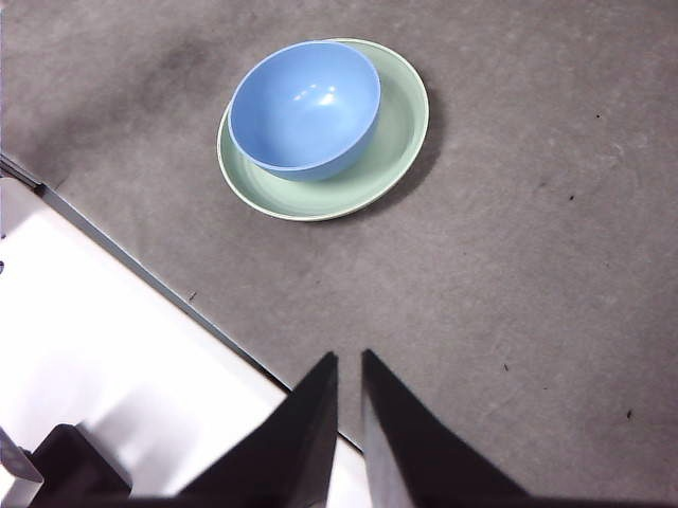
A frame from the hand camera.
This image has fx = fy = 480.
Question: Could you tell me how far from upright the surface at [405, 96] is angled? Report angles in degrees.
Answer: 59°

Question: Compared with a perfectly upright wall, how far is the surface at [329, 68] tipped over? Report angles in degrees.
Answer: 29°

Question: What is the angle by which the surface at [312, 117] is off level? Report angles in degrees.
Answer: 15°

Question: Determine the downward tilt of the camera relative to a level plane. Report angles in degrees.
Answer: 64°

